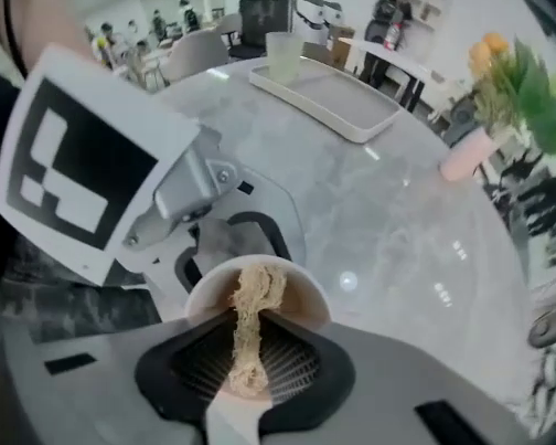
1. Any idea how far the scrubber near (249, 322) is from pixel (350, 106)?
A) 41.4 centimetres
B) 25.4 centimetres
A
2. From this vantage point, how far off is pixel (303, 161)?
A) 24.2 centimetres
B) 15.4 centimetres
A
3. Find which of the scrubber near (249, 322) and pixel (216, 353) lies farther from the camera.
A) pixel (216, 353)
B) the scrubber near (249, 322)
B
4. Based on this photo, what's the distance between pixel (121, 260) and pixel (303, 161)?
A) 24.8 centimetres
B) 48.7 centimetres
A
5. Camera distance of pixel (319, 96)?
A) 65.1 centimetres
B) 31.0 centimetres
B
6. Depth estimate for pixel (354, 314), please.
A) 4.0 centimetres
B) 8.3 centimetres
C) 16.9 centimetres
D) 2.0 centimetres
C
7. does pixel (350, 106) sit closer to the lens than pixel (233, 273) does
A) No
B) Yes
A
8. Between pixel (233, 273) and pixel (354, 314), how far is it?
A) 15.3 centimetres
B) 2.8 centimetres
C) 4.9 centimetres
D) 8.7 centimetres
A
